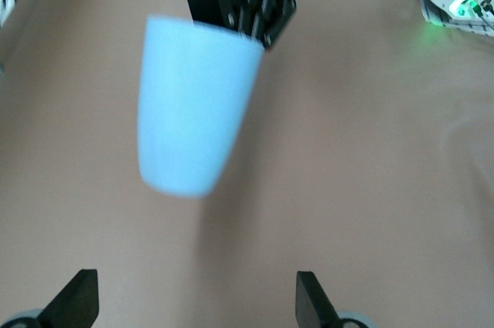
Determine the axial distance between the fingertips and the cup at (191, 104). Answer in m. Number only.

0.048

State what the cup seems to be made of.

Plastic, it seems

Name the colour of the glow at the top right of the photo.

Green

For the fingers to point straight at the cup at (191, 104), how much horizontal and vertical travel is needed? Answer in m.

left: 0.007; up: 0.087

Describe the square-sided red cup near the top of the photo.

The cup is light blue and rounded.

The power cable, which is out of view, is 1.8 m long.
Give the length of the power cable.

The power cable is 1.8 m long.

